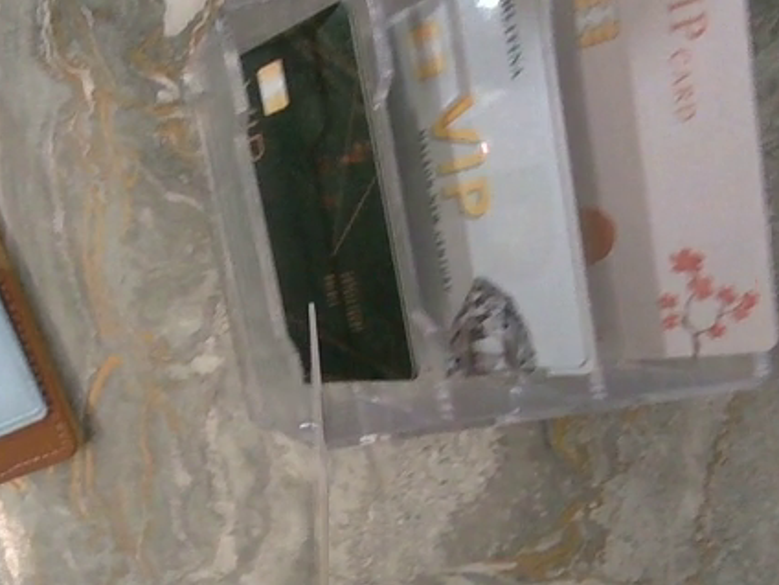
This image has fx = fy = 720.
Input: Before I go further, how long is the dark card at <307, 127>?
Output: Approximately 8.4 cm.
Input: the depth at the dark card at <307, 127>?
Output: Close to 17.1 cm.
